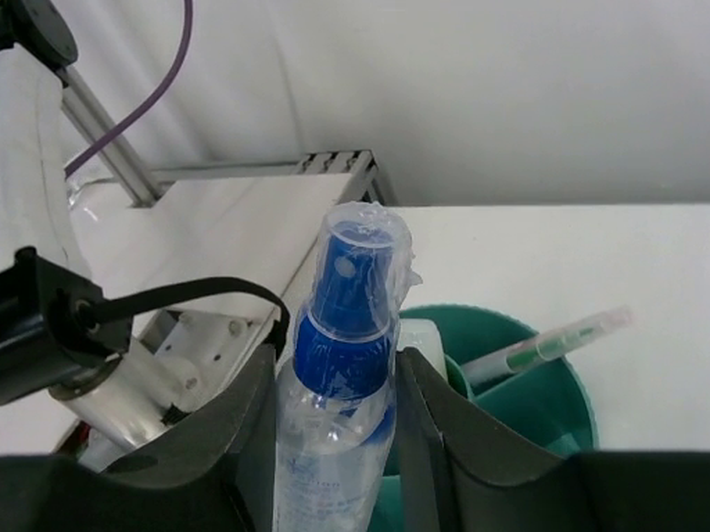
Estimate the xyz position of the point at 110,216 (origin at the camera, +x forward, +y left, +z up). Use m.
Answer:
(0.714, 0.322, 0.065)

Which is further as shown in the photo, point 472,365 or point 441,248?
point 441,248

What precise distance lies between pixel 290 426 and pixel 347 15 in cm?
47.5

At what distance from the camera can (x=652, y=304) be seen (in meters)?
0.345

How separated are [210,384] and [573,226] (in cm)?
30.5

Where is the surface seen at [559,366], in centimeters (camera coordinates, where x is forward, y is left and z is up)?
(23.1, -8.7, -4.3)

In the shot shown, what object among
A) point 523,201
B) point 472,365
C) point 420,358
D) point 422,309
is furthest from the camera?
point 523,201

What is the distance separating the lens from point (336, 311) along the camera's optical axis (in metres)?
0.117

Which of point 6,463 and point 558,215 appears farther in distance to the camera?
point 558,215

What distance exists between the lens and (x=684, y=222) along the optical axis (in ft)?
1.254

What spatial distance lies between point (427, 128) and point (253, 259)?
224 millimetres

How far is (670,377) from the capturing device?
308 millimetres

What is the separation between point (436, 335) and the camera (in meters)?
0.218

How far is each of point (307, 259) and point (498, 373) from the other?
29.2cm

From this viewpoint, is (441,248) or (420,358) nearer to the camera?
(420,358)

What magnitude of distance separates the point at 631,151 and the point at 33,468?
543 millimetres

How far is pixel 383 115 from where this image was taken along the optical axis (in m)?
0.582

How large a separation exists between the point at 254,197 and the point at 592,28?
367 mm

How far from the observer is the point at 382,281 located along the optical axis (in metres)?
0.116

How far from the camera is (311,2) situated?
0.525 m

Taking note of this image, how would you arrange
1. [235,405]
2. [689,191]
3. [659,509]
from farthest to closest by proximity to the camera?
1. [689,191]
2. [235,405]
3. [659,509]

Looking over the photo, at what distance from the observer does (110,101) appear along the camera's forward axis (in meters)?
0.745

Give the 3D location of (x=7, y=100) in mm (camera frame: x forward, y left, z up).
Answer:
(374, 239, 114)
